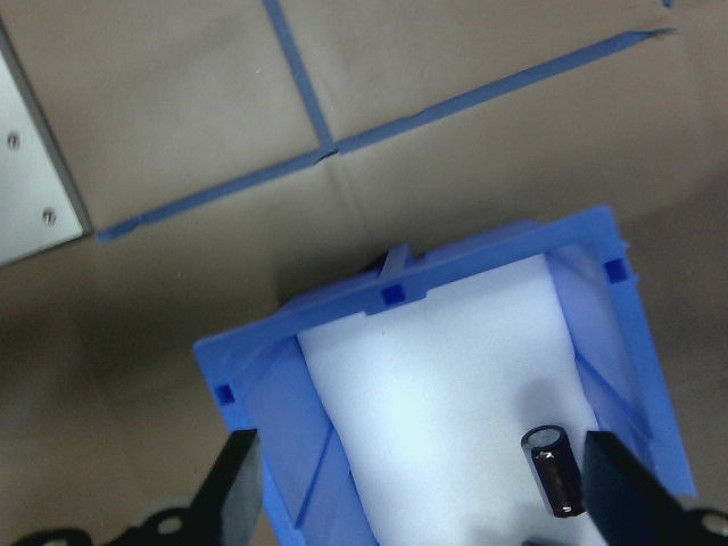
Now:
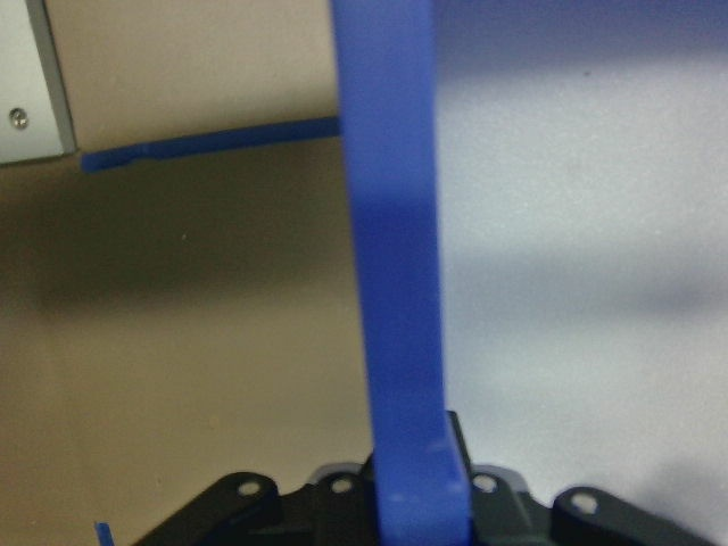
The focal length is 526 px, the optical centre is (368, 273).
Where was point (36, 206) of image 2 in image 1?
[74, 277]
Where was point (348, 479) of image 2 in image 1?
on the gripper
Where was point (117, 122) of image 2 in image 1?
[116, 203]
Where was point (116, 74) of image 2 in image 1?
[109, 170]
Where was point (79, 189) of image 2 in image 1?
[100, 257]
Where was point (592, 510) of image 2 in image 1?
on the gripper
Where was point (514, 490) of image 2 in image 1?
on the gripper
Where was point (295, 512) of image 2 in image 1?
on the gripper
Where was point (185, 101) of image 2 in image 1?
[159, 176]
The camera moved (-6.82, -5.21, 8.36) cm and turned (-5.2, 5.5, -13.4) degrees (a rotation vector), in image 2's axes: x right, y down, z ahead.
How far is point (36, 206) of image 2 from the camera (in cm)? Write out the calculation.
In image 1: (74, 277)
Lens distortion: small
Corrected for the turn = (74, 277) rotated by (5.2, -5.5, 13.4) degrees = (14, 149)
Shift in y = 149 − 206 = -57 px
Pixels from centre = 149 − 273 = -124 px
Depth = (focal length × move down − pixels from centre × move ahead) ÷ shift = (526 × (-5.21) − (-124) × 8.36) ÷ (-57) = (-2740.46 − (-1036.64)) ÷ (-57) = -1703.82 ÷ (-57) = 29.9 cm
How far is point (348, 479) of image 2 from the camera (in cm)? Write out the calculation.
In image 1: it moves with the camera, so can't triangulate
Depth by eye ≈ 11.4 cm
